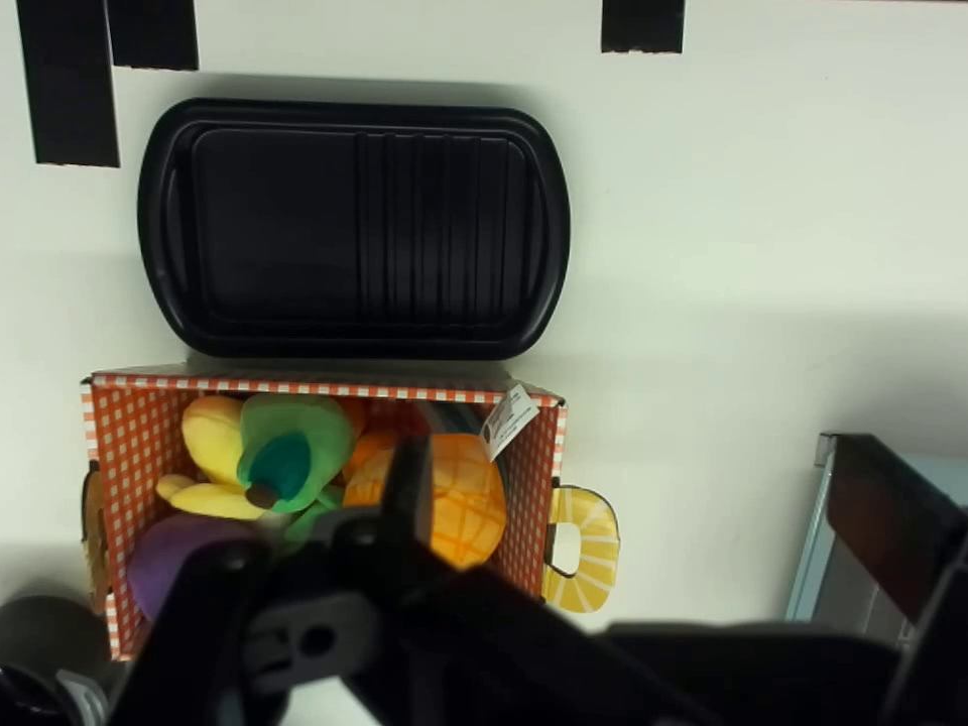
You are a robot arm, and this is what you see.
Tell me how long the lid @ (x=354, y=228) is, end to end. -> 26cm or so.
What's the lid @ (x=354, y=228)'s width? -> I'd put it at 16cm.
